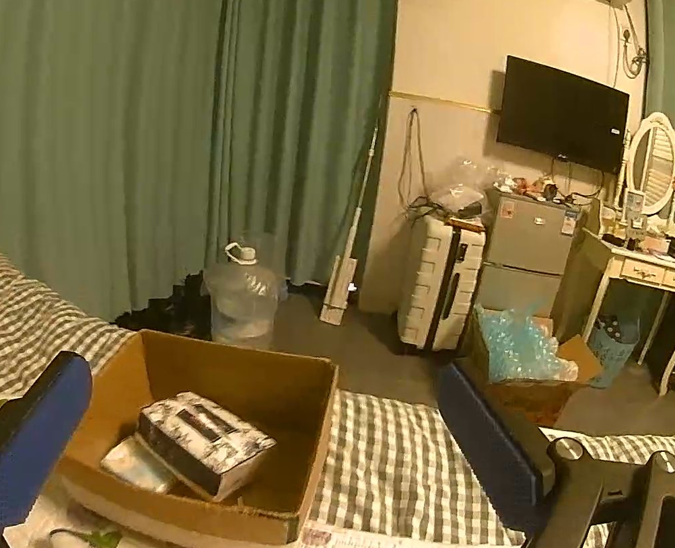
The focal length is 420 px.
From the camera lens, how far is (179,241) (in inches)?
77.87

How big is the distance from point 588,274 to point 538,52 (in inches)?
43.33

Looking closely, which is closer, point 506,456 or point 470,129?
point 506,456

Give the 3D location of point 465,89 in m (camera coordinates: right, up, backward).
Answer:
(0.656, 0.872, -1.823)

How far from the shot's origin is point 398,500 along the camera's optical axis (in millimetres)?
396

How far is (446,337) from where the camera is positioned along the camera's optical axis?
1.810 meters

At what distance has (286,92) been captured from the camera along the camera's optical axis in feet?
6.563

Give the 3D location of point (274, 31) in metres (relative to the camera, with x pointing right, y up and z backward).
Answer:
(-0.293, 1.264, -1.892)

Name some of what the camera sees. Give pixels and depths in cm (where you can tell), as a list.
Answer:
- light blue floral pack (136, 462): 34.8 cm
- black-and-white floral tissue pack (204, 441): 34.3 cm
- cardboard box (312, 448)

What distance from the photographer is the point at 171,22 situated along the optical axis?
1427 millimetres

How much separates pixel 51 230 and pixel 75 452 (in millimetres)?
1102

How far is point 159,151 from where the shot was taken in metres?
1.618

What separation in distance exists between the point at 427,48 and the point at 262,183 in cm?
113.5

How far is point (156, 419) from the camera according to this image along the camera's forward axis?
14.08 inches

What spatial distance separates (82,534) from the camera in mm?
278

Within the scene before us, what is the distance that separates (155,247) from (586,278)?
208.9 cm

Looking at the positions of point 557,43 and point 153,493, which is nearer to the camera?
point 153,493

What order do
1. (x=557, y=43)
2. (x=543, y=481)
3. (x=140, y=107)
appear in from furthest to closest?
(x=557, y=43) → (x=140, y=107) → (x=543, y=481)
